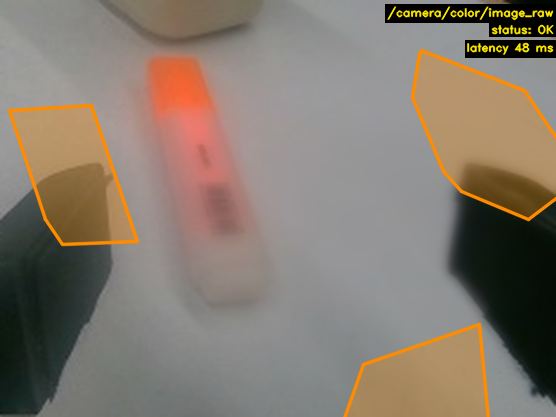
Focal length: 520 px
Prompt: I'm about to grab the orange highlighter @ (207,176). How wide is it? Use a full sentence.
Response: The physical width of the orange highlighter @ (207,176) comes out to 0.9 inches.

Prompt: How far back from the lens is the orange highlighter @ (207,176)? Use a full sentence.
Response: Along the camera's viewing axis, the orange highlighter @ (207,176) is 7.0 inches out.

